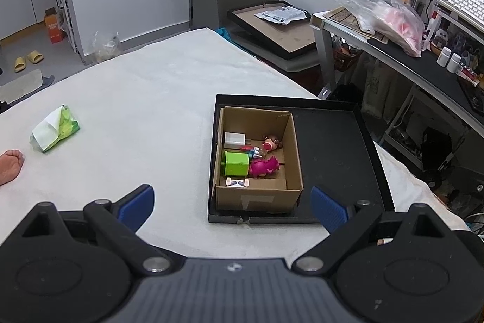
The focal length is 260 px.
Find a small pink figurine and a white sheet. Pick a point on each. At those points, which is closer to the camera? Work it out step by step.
Small pink figurine: at (260, 167), depth ≈ 52.3 cm
White sheet: at (143, 107), depth ≈ 68.1 cm
Compare the depths: 52.3 < 68.1
Closer: small pink figurine
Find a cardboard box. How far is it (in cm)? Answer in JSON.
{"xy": [276, 192], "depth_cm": 42.3}
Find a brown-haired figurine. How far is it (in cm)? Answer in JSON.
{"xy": [272, 142], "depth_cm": 57.5}
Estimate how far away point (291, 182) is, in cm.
49.7
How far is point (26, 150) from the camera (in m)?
0.540
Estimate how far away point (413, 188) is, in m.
0.529
